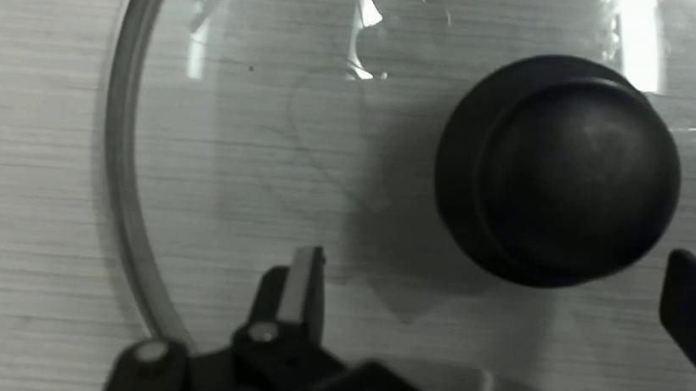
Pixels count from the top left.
### How far back from the lens is point (89,367)? Give it in centimeters. Format: JSON
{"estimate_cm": 20.4}

### Please determine how far apart point (47,356) and point (506,131) are. Give it in centimeters. Format: JSON
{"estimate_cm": 16.2}

### What's the depth of point (128,37) in this frame? Give it in centimeters. Format: JSON
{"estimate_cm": 18.9}

### What's the spatial distance between point (128,37) and point (544,45)? Give it in centimeters. Format: JSON
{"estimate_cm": 12.4}

### which is nearer, point (544,45) or point (506,131)
Format: JSON
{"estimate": "point (506,131)"}

